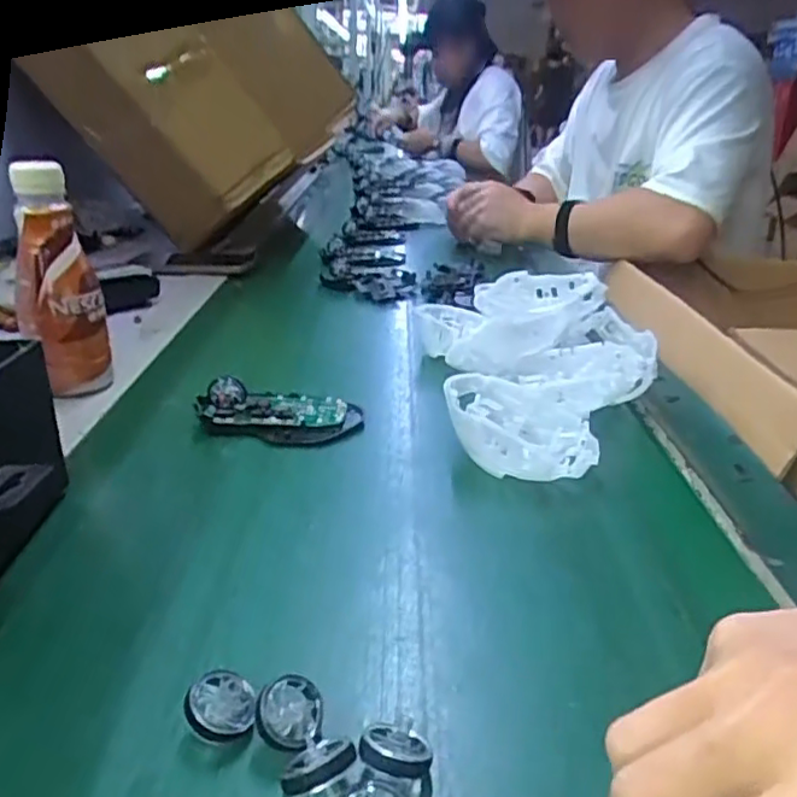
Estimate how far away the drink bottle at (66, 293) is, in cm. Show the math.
Opposite edges: (38, 159), (71, 398)
Physical span ≈ 17.8 cm
Apparent span = √((71 − 38)² + (398 − 159)²) = 241 px
Focal length ≈ 720 px
Distance from the camera = focal length × physical span ÷ apparent span = 720 × 17.8 ÷ 241 = 53.2 cm
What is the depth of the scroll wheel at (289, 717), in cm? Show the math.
Opposite edges: (290, 673), (290, 752)
Physical span ≈ 3.0 cm
Apparent span = 752 − 673 = 79 px
Distance from the camera = focal length × physical span ÷ apparent span = 720 × 3.0 ÷ 79 = 27.3 cm
